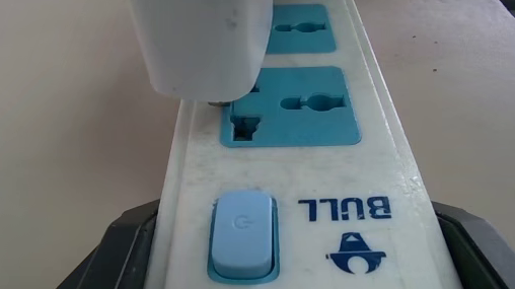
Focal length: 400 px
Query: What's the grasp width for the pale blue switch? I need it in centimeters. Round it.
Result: 1
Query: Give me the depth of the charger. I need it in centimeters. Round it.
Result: 7
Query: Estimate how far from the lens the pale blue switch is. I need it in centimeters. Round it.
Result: 7
